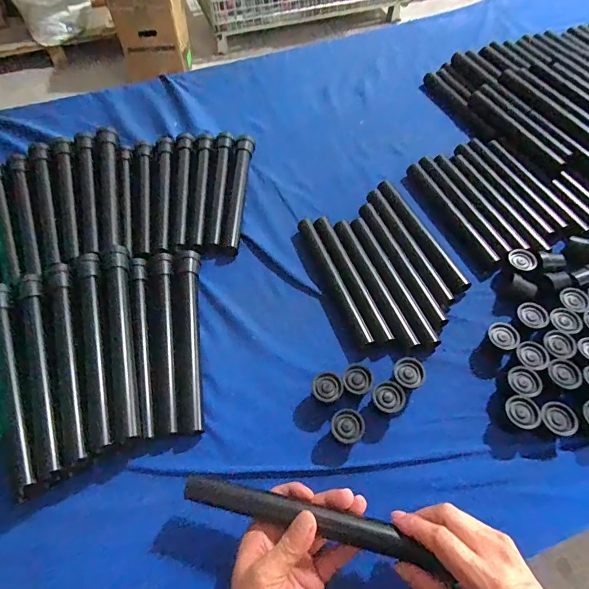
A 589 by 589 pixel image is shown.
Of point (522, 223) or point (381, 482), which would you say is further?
point (522, 223)

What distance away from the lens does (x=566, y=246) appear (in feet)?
1.754

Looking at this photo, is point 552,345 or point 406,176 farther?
point 406,176

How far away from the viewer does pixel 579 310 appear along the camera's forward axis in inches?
18.77

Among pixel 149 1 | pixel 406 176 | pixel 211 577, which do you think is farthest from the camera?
pixel 149 1

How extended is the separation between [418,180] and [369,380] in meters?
0.358

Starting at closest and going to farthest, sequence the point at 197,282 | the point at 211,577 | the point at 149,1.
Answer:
the point at 211,577 → the point at 197,282 → the point at 149,1

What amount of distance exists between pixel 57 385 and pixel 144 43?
189.0 cm

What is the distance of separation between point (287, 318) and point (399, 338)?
14.5 cm

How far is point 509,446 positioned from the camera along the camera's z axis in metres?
0.420

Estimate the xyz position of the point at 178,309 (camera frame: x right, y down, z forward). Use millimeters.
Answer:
(-152, 20, 509)

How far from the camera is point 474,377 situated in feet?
1.530

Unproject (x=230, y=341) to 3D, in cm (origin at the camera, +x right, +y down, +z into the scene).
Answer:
(-8.1, 6.0, 49.7)

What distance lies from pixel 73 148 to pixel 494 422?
28.35 inches

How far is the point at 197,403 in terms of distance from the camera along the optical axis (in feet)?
1.473

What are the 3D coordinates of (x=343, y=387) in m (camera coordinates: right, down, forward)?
(0.055, 0.104, 0.437)

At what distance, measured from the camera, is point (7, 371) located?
432mm

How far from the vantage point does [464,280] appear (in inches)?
20.43

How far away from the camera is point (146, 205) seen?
61.3 centimetres

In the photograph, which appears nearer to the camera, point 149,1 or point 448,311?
point 448,311

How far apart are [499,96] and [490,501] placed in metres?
0.651

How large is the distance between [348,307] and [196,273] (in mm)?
212

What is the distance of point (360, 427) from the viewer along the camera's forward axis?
0.413 metres
